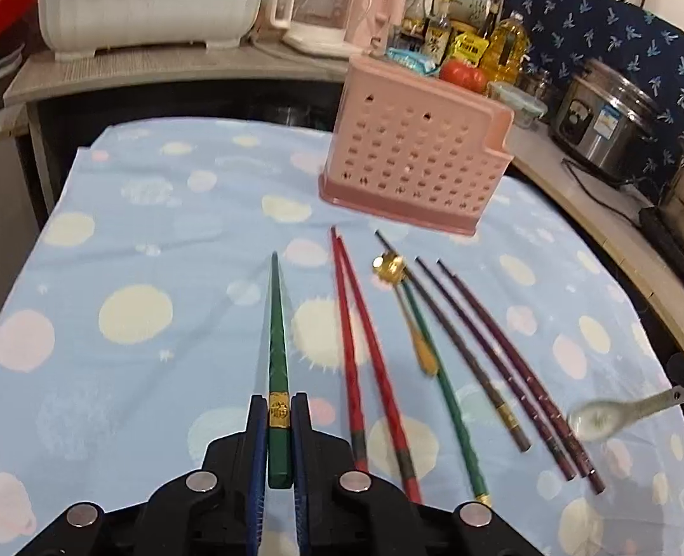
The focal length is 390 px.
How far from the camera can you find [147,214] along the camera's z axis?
312mm

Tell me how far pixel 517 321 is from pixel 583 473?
155 mm

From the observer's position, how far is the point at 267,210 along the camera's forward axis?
35.8 cm

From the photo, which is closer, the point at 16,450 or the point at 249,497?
the point at 249,497

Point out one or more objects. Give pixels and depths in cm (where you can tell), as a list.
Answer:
- gold spoon (425, 354): 27.9 cm
- green chopstick (277, 330)
- pink perforated utensil basket (414, 162): 36.8 cm
- white ceramic spoon (615, 412)
- pink kettle (335, 7): 70.3 cm
- rice cooker (602, 119)

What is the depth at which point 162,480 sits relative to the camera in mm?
167

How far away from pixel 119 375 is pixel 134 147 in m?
0.304

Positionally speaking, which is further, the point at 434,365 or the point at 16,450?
the point at 434,365

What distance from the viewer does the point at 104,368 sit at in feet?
0.658

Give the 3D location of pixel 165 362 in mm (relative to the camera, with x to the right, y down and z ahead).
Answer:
(-107, 51, 218)

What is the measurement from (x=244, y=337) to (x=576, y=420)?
0.928 feet

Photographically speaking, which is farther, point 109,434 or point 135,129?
point 135,129

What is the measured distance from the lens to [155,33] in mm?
502

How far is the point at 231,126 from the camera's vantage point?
0.484m

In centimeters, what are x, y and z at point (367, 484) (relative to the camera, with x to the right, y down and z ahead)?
(0.6, 4.2, 7.3)

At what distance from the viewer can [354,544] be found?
6.1cm

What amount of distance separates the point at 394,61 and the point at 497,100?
0.261 meters

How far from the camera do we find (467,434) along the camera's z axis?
23.7 centimetres
